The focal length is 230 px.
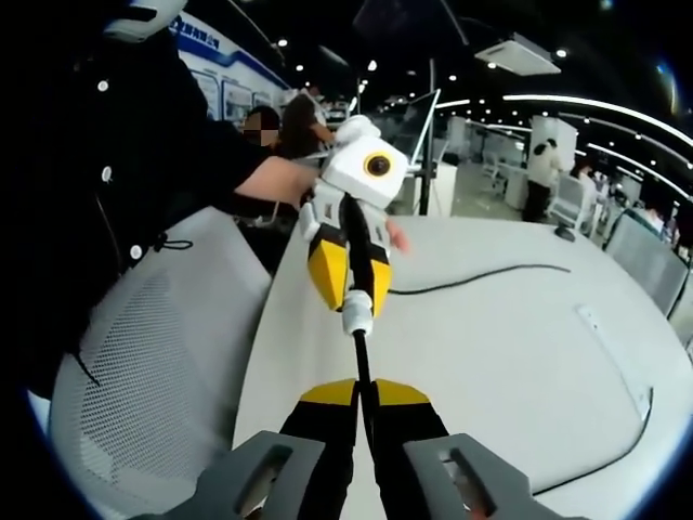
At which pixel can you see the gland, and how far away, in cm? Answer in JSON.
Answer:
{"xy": [356, 316], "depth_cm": 14.1}

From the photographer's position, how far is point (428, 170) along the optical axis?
0.710 meters

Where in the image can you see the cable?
[363, 359]

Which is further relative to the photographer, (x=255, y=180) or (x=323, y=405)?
(x=255, y=180)

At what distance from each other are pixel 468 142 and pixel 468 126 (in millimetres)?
404

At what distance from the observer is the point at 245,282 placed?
1.131 feet

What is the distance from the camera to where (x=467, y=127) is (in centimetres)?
402.2

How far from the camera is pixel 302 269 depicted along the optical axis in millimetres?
429

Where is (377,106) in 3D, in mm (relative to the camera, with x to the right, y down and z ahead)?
(459, -3447, 3961)

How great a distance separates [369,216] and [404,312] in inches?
6.72

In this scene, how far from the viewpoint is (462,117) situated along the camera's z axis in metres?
3.947

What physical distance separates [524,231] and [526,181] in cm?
318.3

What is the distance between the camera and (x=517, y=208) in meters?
3.005

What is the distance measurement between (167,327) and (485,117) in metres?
5.880

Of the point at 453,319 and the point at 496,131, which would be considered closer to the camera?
the point at 453,319

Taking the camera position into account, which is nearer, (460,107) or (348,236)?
(348,236)

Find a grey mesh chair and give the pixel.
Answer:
[142,359]

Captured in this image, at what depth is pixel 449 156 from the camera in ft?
14.822

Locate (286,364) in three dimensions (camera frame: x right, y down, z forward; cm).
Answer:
(-8.4, 11.5, 25.4)

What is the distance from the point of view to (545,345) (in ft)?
0.819
